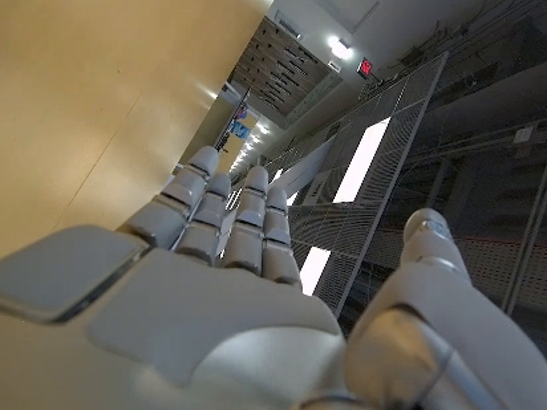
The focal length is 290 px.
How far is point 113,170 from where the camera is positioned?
0.50m

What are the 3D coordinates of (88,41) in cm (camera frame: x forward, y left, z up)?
(26.6, 16.1, 13.2)

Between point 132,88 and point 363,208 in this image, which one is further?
point 363,208

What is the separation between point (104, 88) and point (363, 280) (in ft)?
10.56

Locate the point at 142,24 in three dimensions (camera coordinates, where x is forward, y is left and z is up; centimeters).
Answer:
(33.5, 14.4, 18.6)

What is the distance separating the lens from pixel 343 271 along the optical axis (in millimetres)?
3025

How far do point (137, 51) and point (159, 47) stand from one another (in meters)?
0.06

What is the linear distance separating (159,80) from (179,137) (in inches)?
15.28

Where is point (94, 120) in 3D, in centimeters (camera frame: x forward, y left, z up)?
(35.3, 20.5, 9.1)

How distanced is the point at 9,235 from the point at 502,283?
2283mm

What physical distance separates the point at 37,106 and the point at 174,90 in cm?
34.5

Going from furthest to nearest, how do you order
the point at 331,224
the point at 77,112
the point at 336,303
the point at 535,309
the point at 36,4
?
the point at 331,224 → the point at 336,303 → the point at 535,309 → the point at 77,112 → the point at 36,4

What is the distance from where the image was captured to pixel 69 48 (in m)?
0.25

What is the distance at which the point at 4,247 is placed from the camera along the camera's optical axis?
12.93 inches

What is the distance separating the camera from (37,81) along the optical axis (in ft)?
0.79

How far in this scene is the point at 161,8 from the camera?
35.2 cm

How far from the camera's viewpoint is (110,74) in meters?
0.33

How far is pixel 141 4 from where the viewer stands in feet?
1.01

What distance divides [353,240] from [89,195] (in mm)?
2973

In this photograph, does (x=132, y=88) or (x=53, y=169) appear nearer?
(x=53, y=169)

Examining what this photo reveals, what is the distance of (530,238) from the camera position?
1.72 metres

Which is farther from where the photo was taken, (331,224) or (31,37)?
(331,224)

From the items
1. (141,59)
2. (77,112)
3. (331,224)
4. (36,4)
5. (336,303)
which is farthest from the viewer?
(331,224)
